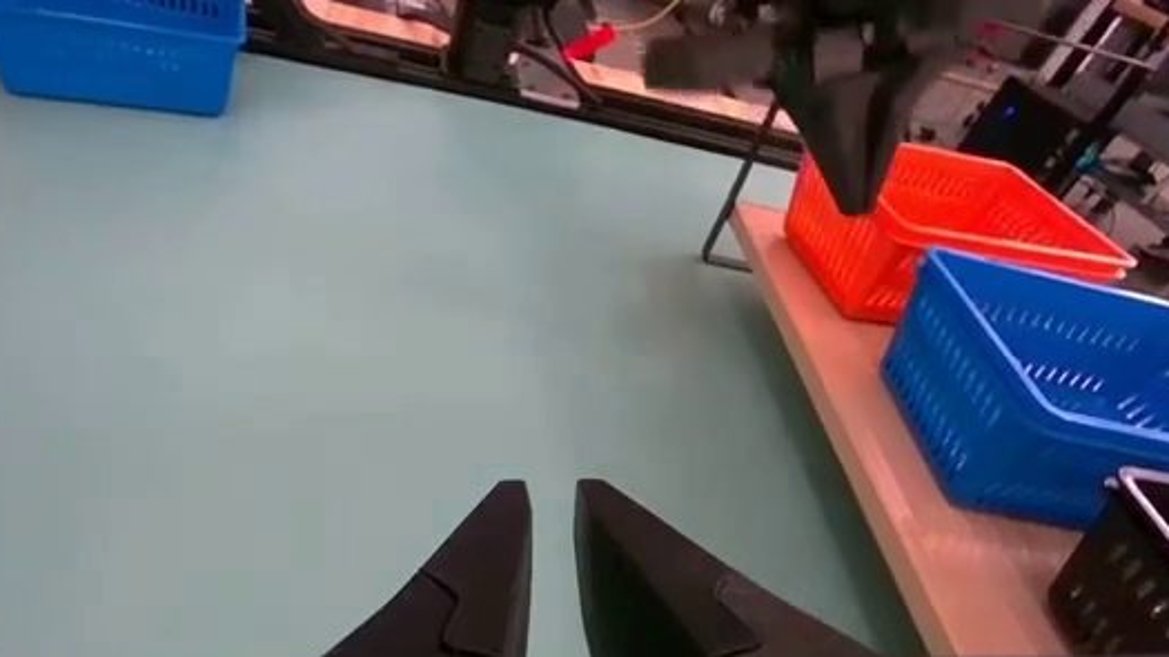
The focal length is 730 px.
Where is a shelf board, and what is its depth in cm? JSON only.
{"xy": [976, 564], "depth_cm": 27.7}
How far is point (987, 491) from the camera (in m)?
0.286
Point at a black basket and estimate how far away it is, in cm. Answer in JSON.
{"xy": [1134, 591], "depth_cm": 22.9}
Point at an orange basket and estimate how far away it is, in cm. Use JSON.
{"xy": [960, 201], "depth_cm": 44.9}
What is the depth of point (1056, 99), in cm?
247.1
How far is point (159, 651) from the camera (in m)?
0.226
